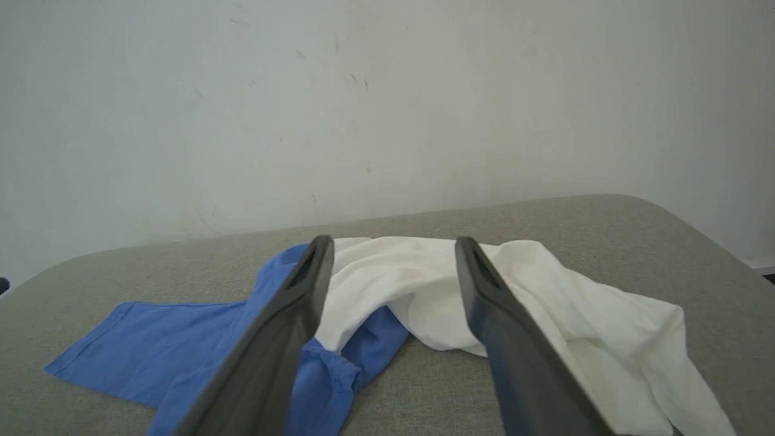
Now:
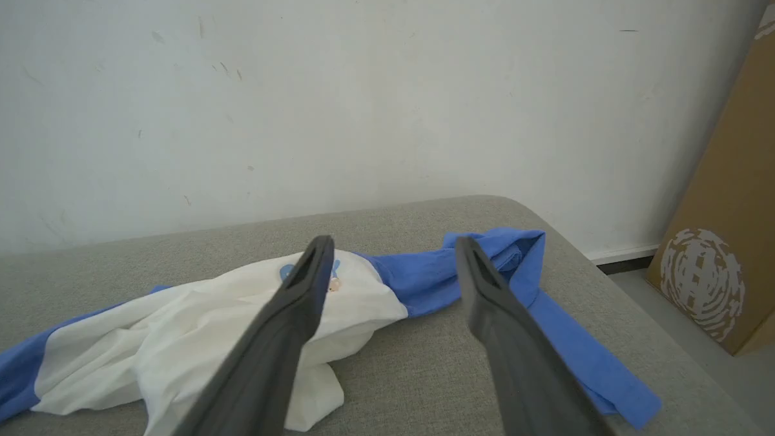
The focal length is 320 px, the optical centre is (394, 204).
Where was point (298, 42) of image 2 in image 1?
[419, 50]
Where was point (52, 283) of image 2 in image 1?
[220, 262]
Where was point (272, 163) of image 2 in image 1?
[388, 164]
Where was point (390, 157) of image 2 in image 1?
[501, 156]
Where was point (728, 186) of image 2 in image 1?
out of view
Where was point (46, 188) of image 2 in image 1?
[204, 186]
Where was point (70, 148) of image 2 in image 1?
[225, 153]
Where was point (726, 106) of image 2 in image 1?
out of view
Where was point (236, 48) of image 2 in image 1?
[364, 59]
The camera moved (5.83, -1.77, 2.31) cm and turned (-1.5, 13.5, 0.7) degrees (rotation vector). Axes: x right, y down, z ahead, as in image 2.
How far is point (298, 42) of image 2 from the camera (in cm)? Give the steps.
Match in image 1: (419, 50)
Lens distortion: small
Without the rotation = (419, 50) rotated by (1.5, -13.5, -0.7) degrees = (341, 38)
Parallax in x = 341 - 298 = 43 px
Pixels from centre = 341 - 394 = -53 px
Depth = (focal length * move right - pixels from centre * move ahead) / parallax = (320 * 5.83 - (-53) * 2.31) / 43 = (1865.6 - (-122.43)) / 43 = 1988.03 / 43 = 46.2 cm
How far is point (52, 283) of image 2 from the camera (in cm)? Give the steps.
Match in image 1: (220, 262)
Lens distortion: too large to triangulate
Depth by eye ~ 35.8 cm
